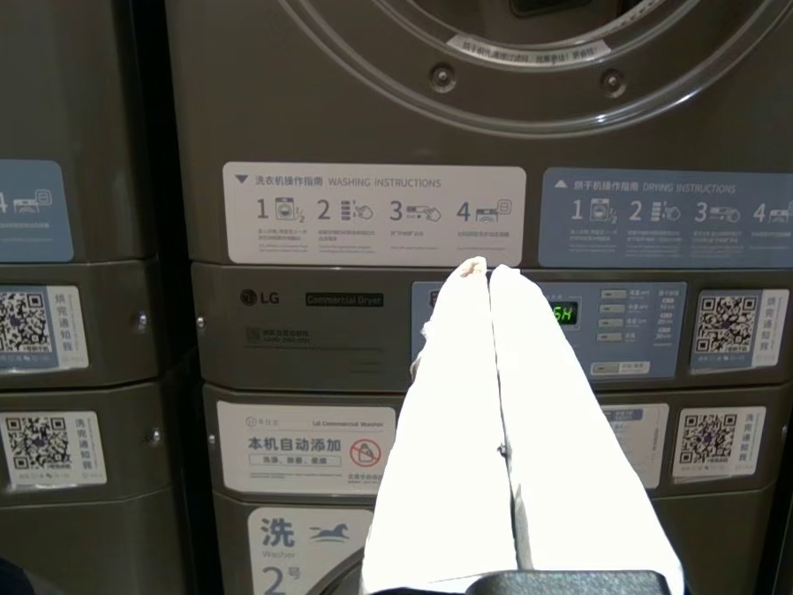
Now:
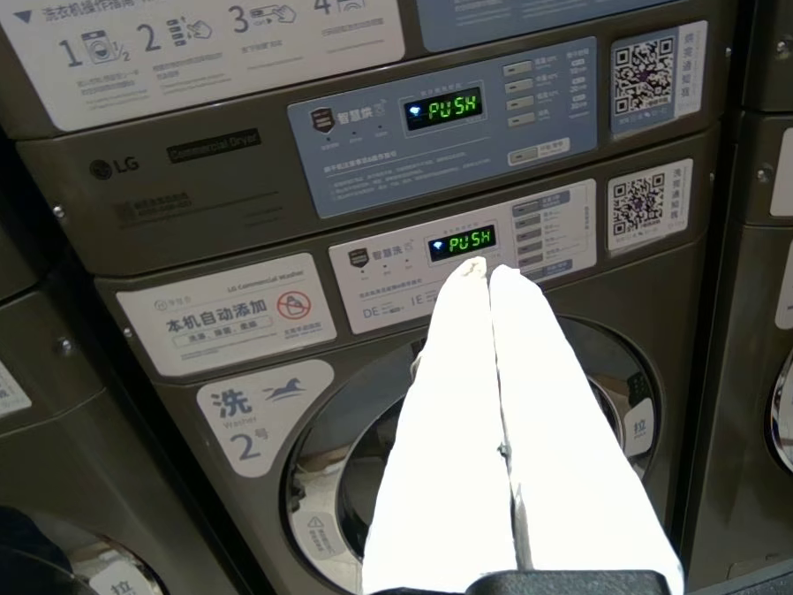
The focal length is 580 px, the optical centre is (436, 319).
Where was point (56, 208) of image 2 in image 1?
[200, 319]
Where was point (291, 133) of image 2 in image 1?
[410, 305]
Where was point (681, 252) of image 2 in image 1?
[745, 498]
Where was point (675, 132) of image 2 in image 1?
[750, 379]
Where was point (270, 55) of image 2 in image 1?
[411, 241]
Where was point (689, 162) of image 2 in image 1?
[762, 410]
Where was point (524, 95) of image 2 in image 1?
[616, 317]
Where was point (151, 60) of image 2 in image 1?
[319, 225]
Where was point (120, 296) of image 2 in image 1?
[220, 404]
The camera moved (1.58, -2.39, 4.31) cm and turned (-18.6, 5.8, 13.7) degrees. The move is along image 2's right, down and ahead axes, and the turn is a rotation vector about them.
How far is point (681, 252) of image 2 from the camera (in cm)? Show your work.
In image 1: (745, 498)
Lens distortion: small
Corrected for the turn = (745, 498) rotated by (18.6, -5.8, -13.7) degrees = (676, 237)
Shift in y = 237 - 252 = -15 px
Pixels from centre = 237 - 319 = -82 px
Depth = (focal length * move down - pixels from centre * move ahead) / shift = (580 * (-2.39) - (-82) * 4.31) / (-15) = (-1386.2 - (-353.42)) / (-15) = -1032.78 / (-15) = 68.9 cm
